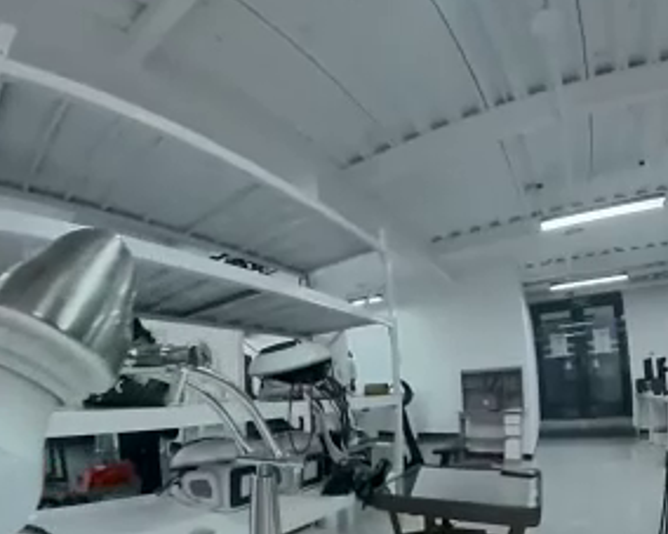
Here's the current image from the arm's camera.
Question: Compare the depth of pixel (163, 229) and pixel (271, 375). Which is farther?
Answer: pixel (163, 229)

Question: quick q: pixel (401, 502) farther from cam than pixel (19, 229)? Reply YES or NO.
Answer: YES

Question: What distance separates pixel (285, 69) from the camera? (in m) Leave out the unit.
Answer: 2.10

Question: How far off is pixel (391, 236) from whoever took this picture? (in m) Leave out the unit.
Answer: 3.93

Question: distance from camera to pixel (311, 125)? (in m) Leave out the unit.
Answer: 2.61

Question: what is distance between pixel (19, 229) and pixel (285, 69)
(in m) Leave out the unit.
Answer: 1.91

